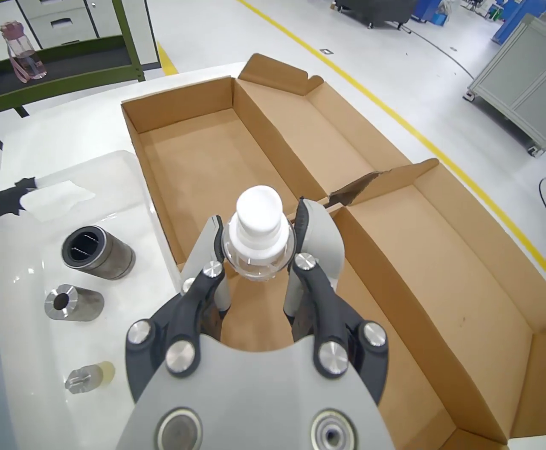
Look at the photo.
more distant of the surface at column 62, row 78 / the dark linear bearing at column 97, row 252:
surface at column 62, row 78
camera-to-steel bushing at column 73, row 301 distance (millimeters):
209
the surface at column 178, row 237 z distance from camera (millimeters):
301
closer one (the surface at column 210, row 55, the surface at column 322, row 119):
surface at column 322, row 119
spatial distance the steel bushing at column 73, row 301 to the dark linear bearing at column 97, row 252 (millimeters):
61
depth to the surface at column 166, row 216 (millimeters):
299
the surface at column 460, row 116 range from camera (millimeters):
1653
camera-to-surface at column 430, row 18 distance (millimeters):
2838
